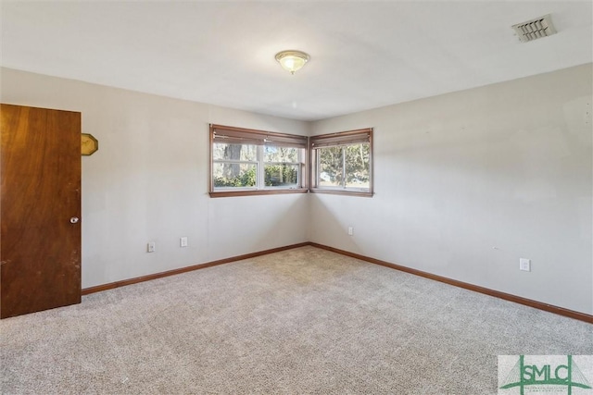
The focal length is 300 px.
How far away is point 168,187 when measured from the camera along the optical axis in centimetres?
389

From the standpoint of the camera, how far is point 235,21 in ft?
6.57

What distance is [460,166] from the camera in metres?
3.57

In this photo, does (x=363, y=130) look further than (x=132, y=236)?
Yes

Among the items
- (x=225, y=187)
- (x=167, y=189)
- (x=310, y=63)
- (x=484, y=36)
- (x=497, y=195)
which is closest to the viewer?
(x=484, y=36)

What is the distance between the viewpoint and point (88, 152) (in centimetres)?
327

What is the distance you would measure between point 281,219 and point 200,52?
10.4ft

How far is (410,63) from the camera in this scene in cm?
271

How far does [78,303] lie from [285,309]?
6.92 feet

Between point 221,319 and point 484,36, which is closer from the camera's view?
point 484,36

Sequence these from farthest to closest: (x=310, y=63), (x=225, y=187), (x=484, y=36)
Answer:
(x=225, y=187) → (x=310, y=63) → (x=484, y=36)

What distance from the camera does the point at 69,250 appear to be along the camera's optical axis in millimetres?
3010

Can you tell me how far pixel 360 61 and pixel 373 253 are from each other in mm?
2848

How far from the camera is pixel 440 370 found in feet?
6.63

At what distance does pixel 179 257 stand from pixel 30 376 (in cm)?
213

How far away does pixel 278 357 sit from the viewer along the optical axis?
2.16 meters

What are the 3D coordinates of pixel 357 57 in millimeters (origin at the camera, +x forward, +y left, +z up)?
(2586, -523, 1206)

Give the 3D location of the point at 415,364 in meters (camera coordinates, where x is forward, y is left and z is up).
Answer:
(2.09, -0.83, -1.16)

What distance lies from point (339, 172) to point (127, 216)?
3.25m

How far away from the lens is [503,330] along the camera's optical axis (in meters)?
2.55

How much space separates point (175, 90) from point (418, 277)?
3829 millimetres

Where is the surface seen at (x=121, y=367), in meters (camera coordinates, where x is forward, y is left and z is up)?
(2.04, 1.19, -1.16)

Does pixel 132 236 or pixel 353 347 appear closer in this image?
pixel 353 347
